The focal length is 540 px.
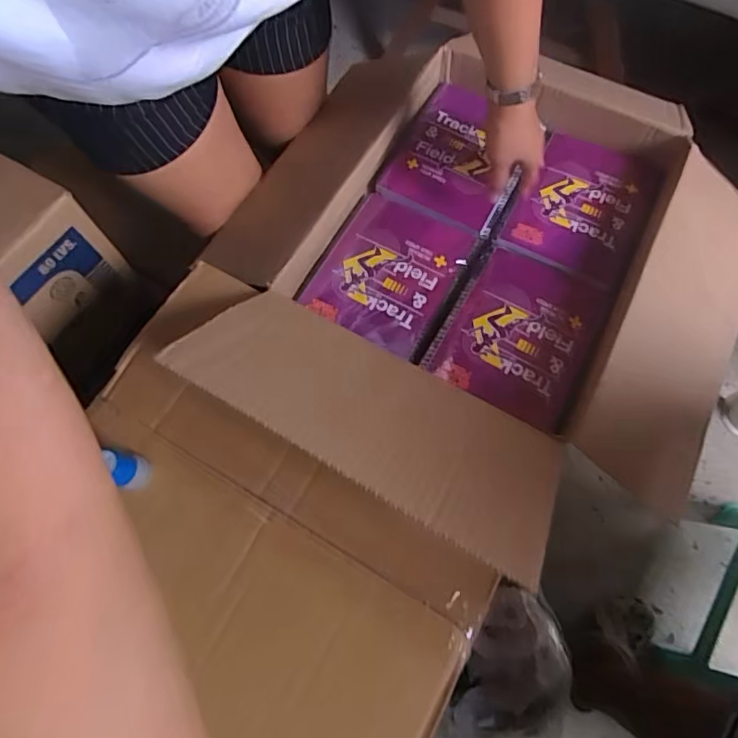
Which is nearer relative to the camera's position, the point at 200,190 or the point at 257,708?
the point at 257,708

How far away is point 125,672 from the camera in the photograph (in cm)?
25.1

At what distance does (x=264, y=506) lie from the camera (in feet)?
1.658

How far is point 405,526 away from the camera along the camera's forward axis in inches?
19.57

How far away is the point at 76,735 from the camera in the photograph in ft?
0.771

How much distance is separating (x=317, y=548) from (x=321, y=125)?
58.1 centimetres

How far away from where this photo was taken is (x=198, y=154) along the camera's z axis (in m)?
0.621

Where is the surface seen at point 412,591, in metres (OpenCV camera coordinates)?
(0.038, 0.181, 0.475)

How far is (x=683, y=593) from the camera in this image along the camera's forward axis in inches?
45.11

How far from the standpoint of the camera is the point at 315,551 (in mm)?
492

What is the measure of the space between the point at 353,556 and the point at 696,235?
0.564 meters

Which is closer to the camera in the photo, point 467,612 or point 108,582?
point 108,582

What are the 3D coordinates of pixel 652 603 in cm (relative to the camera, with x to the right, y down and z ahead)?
(59.2, 47.5, 116.3)

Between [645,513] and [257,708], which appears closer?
[257,708]

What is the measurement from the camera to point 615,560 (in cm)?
116.4

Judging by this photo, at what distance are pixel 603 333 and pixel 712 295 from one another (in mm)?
172

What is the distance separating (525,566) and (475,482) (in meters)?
0.071

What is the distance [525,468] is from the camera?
47.0cm

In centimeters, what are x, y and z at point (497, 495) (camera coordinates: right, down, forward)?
(10.1, 9.5, 43.1)

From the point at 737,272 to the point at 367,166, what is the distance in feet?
1.538

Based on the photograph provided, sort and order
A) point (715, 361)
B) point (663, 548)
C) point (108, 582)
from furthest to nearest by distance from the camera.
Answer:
point (663, 548)
point (715, 361)
point (108, 582)

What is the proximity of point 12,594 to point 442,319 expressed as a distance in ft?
1.585

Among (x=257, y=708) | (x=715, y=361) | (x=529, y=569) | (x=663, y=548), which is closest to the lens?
(x=529, y=569)
